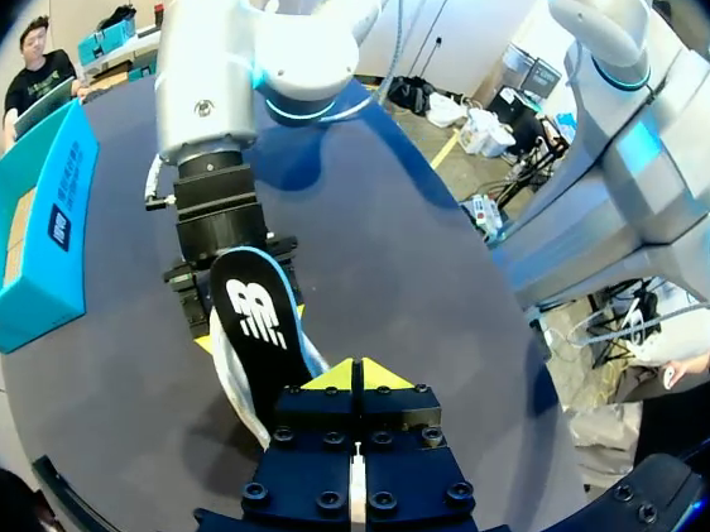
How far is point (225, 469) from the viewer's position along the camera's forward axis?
213 millimetres

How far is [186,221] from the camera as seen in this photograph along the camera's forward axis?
0.149 meters

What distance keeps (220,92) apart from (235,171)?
7.0 cm

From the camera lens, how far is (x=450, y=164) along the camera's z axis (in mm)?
1757

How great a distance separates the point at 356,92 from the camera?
1.792ft

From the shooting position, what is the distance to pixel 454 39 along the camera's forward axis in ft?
5.058

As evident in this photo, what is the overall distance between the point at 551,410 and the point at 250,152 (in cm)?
70.2

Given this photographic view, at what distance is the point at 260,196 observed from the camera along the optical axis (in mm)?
365

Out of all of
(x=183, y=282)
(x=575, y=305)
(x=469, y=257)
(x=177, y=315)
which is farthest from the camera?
(x=575, y=305)

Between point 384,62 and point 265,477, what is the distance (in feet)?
8.071

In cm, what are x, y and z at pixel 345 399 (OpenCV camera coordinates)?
(-0.3, 4.6, 8.3)

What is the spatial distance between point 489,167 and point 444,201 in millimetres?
1881

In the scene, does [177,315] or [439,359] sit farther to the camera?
[439,359]

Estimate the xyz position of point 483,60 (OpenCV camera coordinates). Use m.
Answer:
(1.211, -1.941, 1.747)

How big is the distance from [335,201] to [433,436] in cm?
36.4

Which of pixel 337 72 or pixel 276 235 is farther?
pixel 276 235

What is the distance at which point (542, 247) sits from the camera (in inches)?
22.98

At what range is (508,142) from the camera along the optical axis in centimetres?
178.7

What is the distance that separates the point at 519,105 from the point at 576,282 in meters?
1.920

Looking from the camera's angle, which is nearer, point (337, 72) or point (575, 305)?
point (337, 72)

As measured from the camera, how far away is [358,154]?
0.450 metres

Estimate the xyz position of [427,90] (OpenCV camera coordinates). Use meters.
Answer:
(0.612, -1.483, 1.849)

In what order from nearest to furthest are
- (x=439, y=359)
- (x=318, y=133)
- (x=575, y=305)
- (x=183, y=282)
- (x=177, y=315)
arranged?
(x=183, y=282), (x=177, y=315), (x=439, y=359), (x=318, y=133), (x=575, y=305)
